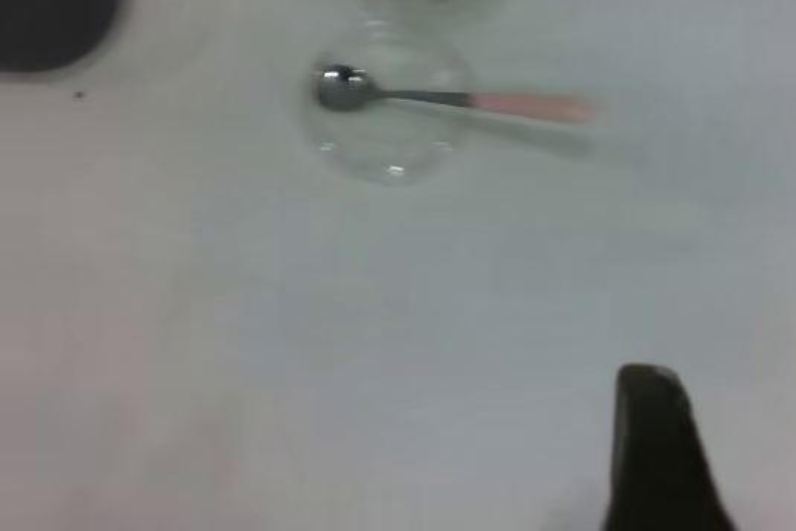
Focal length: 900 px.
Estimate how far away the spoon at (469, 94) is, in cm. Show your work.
Actual size ≈ 14.2 cm
Edge pixels: (314, 86), (583, 100)
Size in the image = √((583 - 314)² + (100 - 86)²) = 269 px
Depth = focal length × actual size / size in the image = 900 × 14.2 / 269 = 47.5 cm
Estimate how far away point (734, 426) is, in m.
0.42
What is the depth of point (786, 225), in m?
0.46
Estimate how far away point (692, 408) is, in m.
0.42
